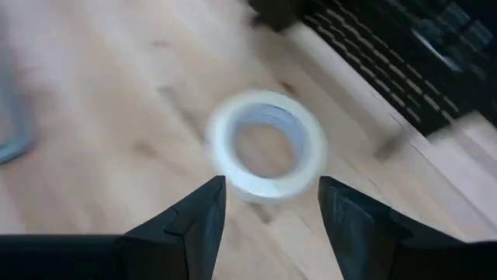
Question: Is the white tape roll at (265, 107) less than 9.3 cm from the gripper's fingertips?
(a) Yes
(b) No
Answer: b

